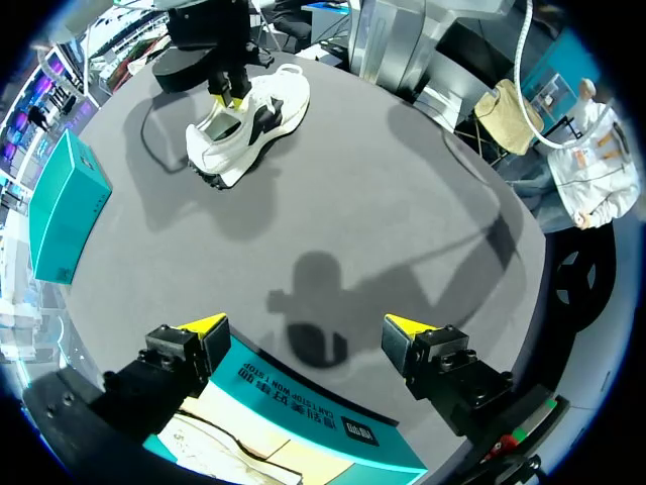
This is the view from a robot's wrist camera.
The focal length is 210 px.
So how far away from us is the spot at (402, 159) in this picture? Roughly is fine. Approximately 0.37 m.
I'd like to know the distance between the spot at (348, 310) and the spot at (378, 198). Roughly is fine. Approximately 0.19 m.
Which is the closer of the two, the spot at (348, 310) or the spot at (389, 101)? Going with the spot at (348, 310).
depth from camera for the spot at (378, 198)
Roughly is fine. 0.35 m or so.
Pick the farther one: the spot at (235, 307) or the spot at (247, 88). The spot at (235, 307) is further.
